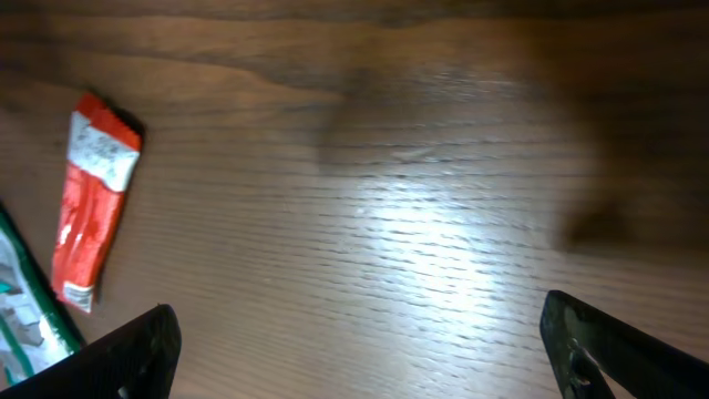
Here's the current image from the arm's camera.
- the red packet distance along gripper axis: 8.2 cm
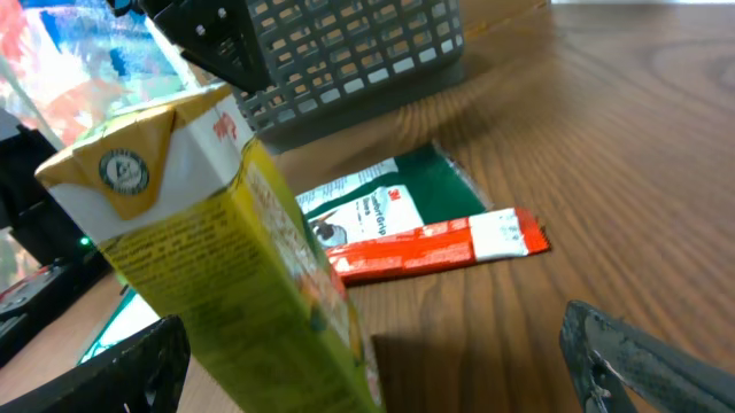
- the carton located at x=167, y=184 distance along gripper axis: 0.7 cm
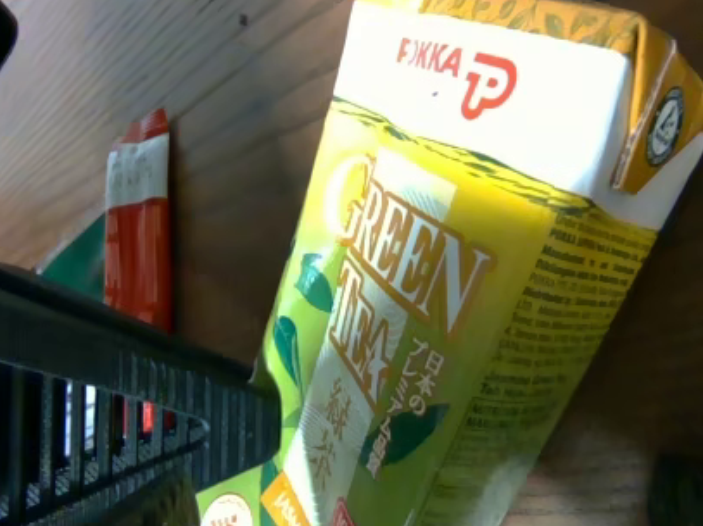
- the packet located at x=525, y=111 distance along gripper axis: 0.6 cm
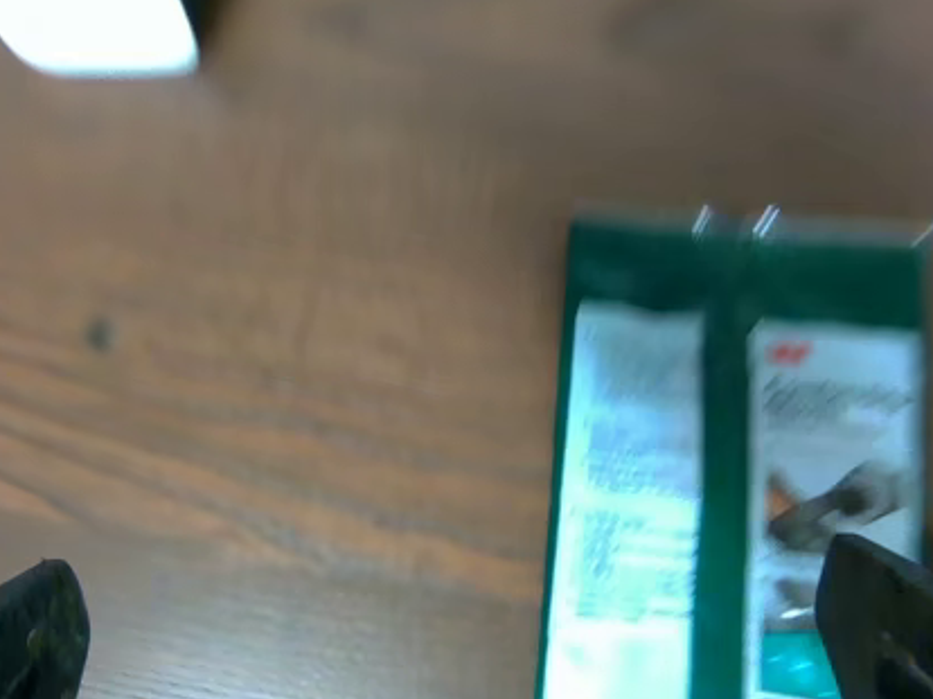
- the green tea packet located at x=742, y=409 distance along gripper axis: 17.1 cm
